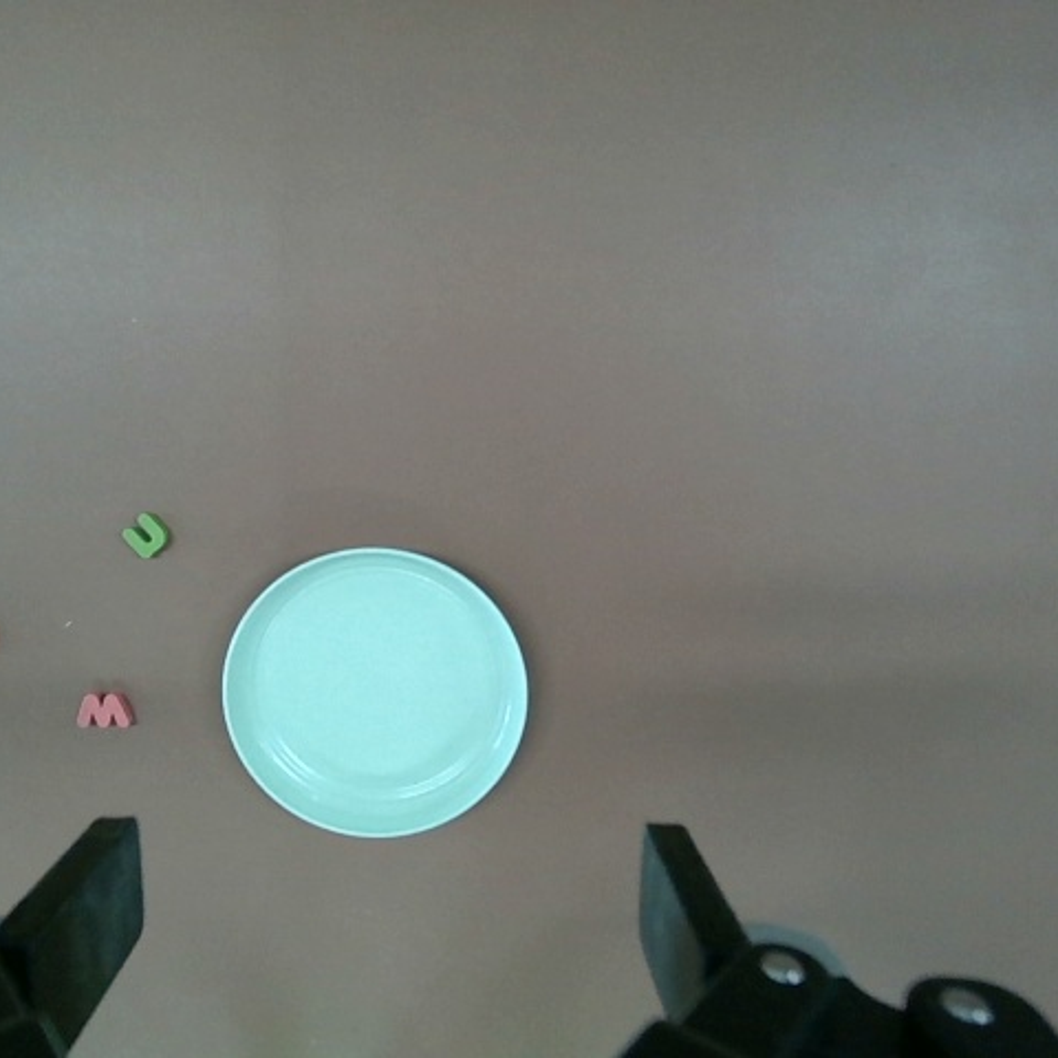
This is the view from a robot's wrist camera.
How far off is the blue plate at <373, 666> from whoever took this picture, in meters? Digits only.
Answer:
0.571
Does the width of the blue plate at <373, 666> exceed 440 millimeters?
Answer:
no
